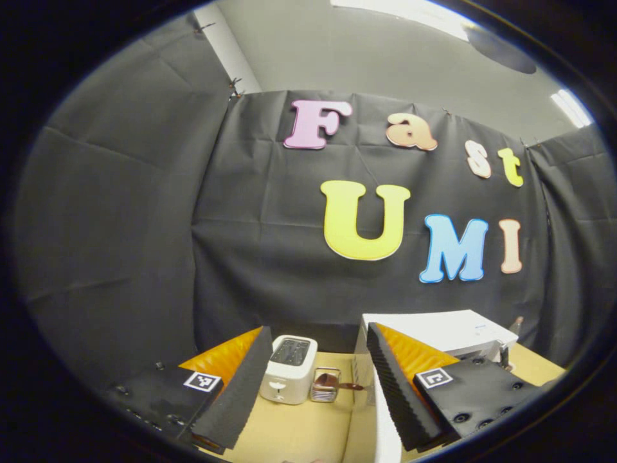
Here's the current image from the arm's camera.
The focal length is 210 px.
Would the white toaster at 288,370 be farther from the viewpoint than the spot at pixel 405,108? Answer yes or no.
No.
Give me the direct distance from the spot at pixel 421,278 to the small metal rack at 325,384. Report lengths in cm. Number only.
57.9
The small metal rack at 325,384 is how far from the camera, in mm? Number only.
403
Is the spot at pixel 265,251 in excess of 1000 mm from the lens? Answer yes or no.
No.
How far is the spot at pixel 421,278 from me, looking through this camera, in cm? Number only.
72.0
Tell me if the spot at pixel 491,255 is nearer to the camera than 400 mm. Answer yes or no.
No.
